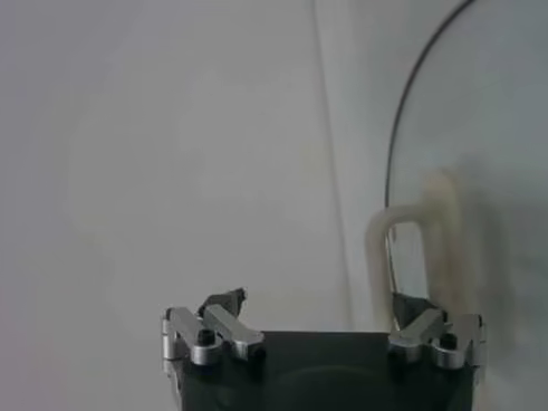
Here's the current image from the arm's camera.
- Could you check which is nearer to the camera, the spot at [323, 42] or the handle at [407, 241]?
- The handle at [407, 241]
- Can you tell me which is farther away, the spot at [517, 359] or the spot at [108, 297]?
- The spot at [108, 297]
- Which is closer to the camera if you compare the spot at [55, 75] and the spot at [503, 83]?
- The spot at [503, 83]
